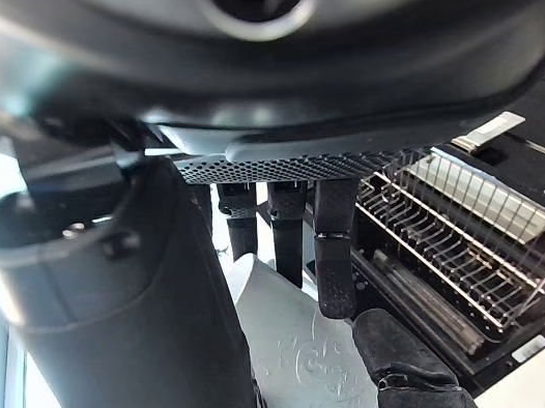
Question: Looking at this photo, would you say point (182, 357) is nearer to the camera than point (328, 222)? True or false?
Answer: true

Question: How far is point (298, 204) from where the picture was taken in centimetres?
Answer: The depth is 16.4 centimetres.

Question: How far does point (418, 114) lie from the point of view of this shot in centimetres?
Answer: Estimated at 5.5 centimetres.

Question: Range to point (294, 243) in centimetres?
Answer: It's roughly 17.2 centimetres from the lens.

